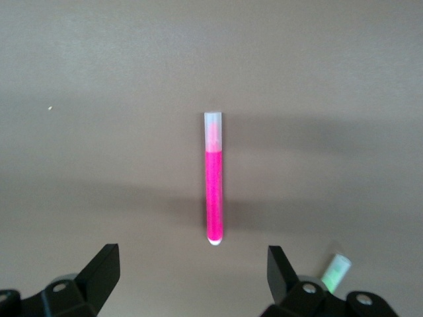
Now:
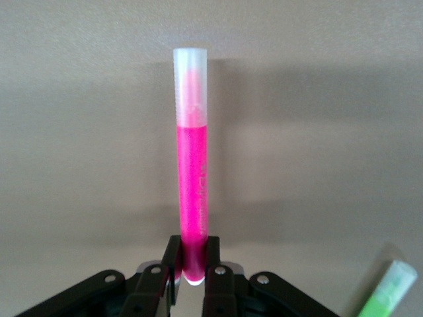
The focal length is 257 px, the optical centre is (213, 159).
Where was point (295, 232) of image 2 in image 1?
[270, 226]
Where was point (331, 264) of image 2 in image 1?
[294, 253]
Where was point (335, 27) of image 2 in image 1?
[306, 95]
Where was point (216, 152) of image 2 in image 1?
[223, 164]
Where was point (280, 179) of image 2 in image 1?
[264, 187]
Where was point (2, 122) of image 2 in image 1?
[77, 127]
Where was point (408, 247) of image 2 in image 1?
[347, 245]
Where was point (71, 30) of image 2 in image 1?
[139, 75]
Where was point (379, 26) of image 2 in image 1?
[332, 97]
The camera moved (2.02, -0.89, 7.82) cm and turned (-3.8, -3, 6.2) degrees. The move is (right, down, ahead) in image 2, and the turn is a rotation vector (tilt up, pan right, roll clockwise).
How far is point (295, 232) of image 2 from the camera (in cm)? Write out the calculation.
Match in image 1: (270, 226)
Lens distortion: small
Corrected for the turn = (270, 226) rotated by (3.8, 3, -6.2) degrees = (289, 202)
Parallax in y = 202 − 232 = -30 px
Pixels from centre = 202 − 159 = 43 px
Depth = (focal length × move down − pixels from centre × move ahead) / parallax = (257 × (-0.89) − 43 × 7.82) / (-30) = (-228.73 − 336.26) / (-30) = -564.99 / (-30) = 18.8 cm
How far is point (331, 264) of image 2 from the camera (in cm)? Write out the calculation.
Match in image 1: (294, 253)
Lens distortion: small
Corrected for the turn = (294, 253) rotated by (3.8, 3, -6.2) degrees = (316, 226)
Parallax in y = 226 − 264 = -38 px
Pixels from centre = 226 − 159 = 67 px
Depth = (focal length × move down − pixels from centre × move ahead) / parallax = (257 × (-0.89) − 67 × 7.82) / (-38) = (-228.73 − 523.94) / (-38) = -752.67 / (-38) = 19.8 cm
